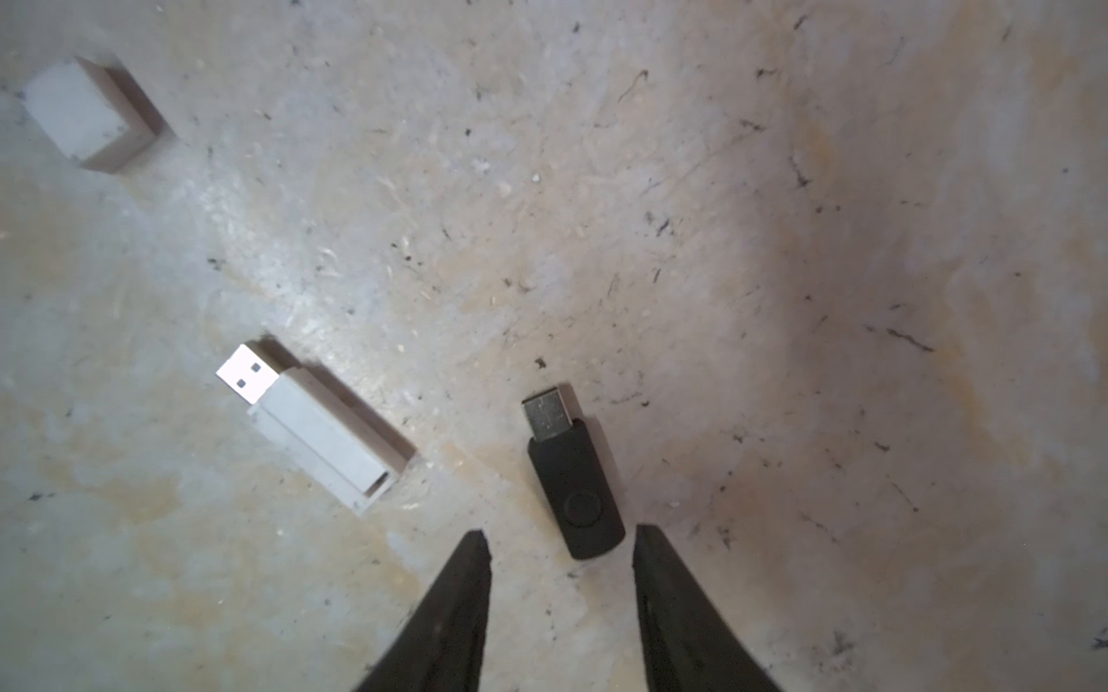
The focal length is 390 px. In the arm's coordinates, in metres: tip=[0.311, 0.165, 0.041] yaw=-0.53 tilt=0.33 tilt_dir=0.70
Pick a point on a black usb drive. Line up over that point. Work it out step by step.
Black usb drive: at (560, 448)
Where the gripper would land: (551, 506)
Error right in the image: about 0.002 m
Error up in the image: about 0.018 m
Image right, in the arm's axes = (cos(yaw), sin(yaw)) = (cos(-0.53), sin(-0.53)) = (0.863, -0.506)
Image up, in the arm's axes = (-sin(yaw), cos(yaw)) = (0.506, 0.863)
Move = error right * image right + error up * image up = 0.002 * (0.863, -0.506) + 0.018 * (0.506, 0.863) = (0.011, 0.015) m
Goal = tip + move = (0.311, 0.165) + (0.011, 0.015) = (0.322, 0.180) m
Length of the move = sqrt(0.011^2 + 0.015^2) = 0.019 m
Lined up already (within 0.02 m)? 0.019 < 0.02, so yes
